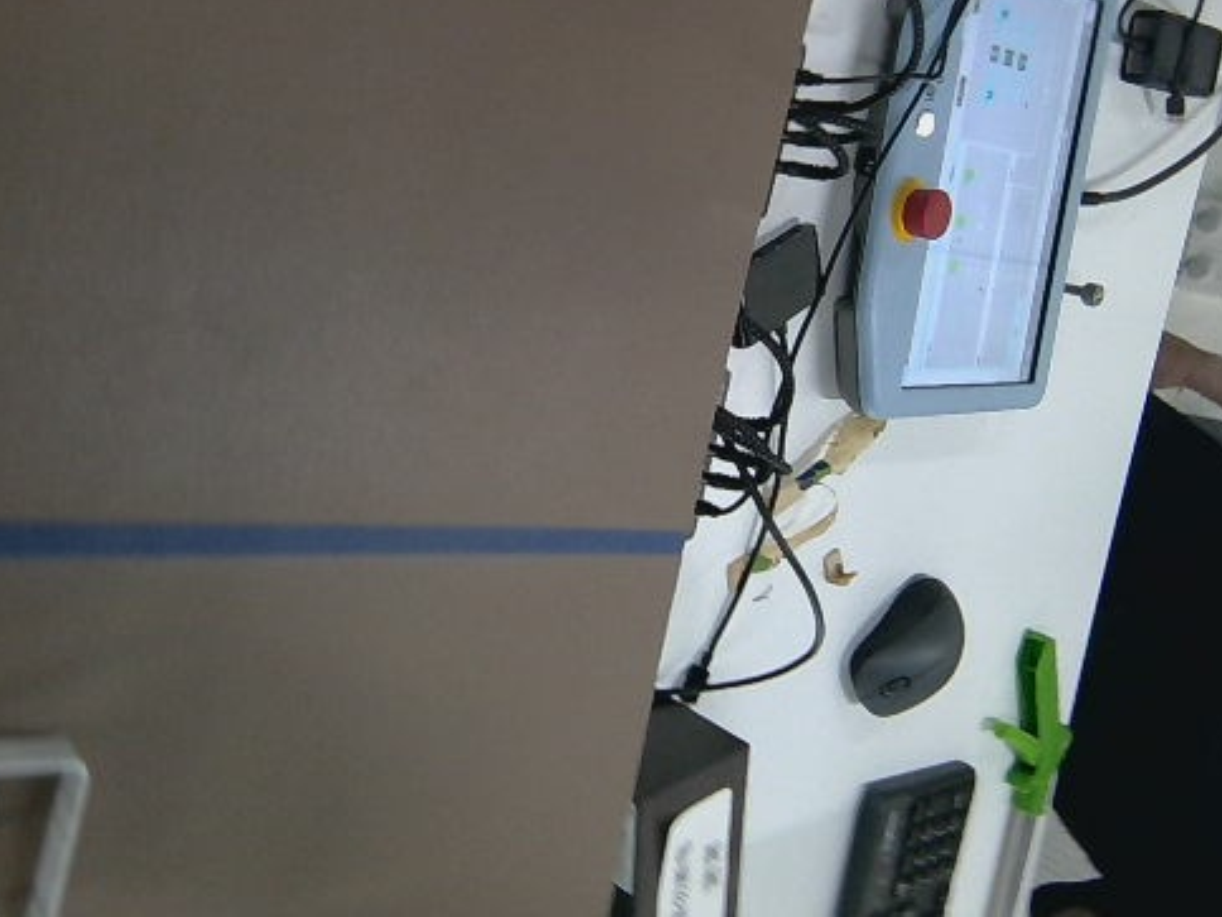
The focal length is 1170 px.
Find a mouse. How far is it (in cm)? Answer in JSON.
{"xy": [907, 658], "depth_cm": 78.0}
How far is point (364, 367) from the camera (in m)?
0.367
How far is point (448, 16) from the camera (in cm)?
36.2
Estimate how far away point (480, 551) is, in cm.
41.3
